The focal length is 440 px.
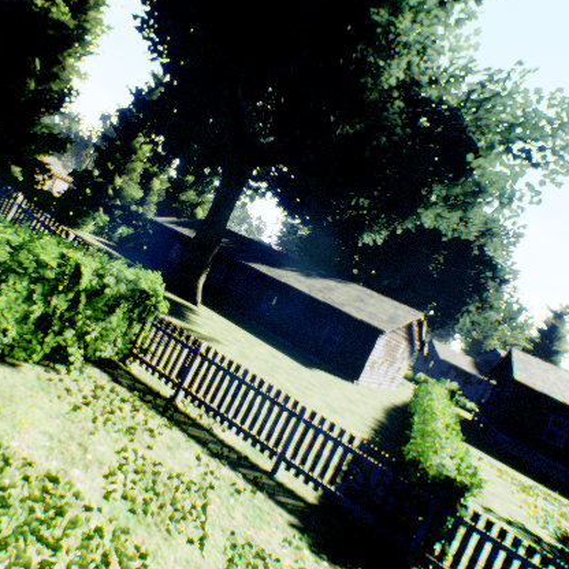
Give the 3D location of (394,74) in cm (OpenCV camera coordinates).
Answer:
(406, -790, 1625)

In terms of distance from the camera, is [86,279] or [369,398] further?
[369,398]

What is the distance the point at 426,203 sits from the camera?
24215 mm

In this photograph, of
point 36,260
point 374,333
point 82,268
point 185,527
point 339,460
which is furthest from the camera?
point 374,333

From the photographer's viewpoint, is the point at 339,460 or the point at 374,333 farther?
the point at 374,333

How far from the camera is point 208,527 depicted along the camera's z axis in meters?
5.92

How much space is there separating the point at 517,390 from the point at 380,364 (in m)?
8.64

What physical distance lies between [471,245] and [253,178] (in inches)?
870

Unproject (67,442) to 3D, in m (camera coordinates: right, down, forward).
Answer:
(-2.98, 2.14, 5.92)

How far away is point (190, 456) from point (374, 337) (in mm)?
20717

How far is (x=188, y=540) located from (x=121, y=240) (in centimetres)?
3790

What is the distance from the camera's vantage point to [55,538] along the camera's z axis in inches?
169

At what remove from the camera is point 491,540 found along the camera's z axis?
759 centimetres

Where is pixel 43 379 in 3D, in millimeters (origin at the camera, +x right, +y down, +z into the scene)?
(-4115, 1603, 7196)

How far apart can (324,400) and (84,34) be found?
34.0 metres

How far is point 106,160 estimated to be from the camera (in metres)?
37.2

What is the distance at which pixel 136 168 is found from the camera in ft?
124

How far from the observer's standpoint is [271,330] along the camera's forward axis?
30.1 meters

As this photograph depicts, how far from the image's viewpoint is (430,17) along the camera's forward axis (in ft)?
53.9

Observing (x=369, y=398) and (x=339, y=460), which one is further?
(x=369, y=398)

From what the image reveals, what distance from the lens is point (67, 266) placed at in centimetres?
726

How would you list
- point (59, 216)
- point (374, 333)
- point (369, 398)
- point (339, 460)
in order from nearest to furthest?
1. point (339, 460)
2. point (369, 398)
3. point (374, 333)
4. point (59, 216)

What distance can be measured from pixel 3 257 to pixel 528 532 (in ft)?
51.7
